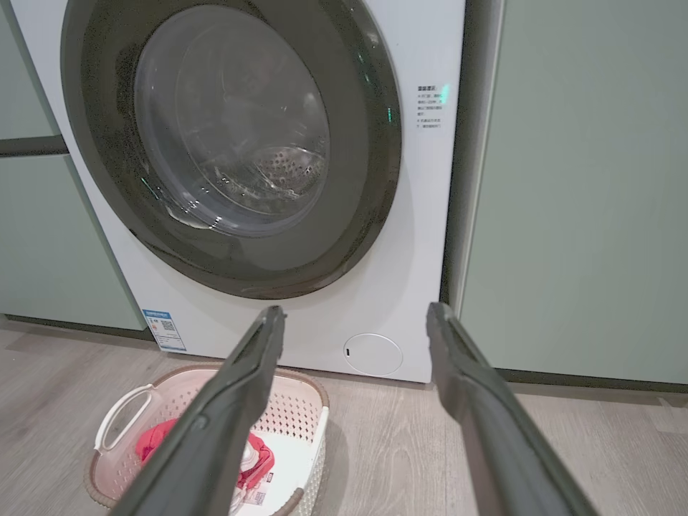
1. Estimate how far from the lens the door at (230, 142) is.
The door at (230, 142) sits about 0.526 metres away.
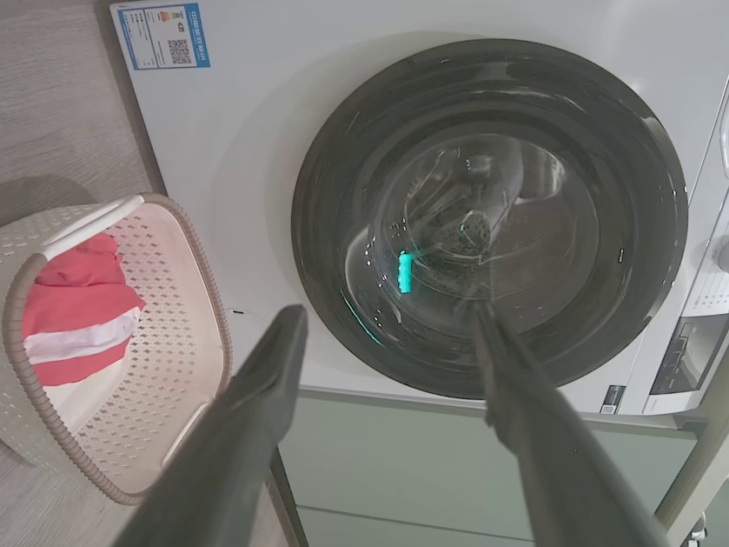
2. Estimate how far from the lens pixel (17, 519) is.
Pixel (17, 519) sits about 0.498 metres away.
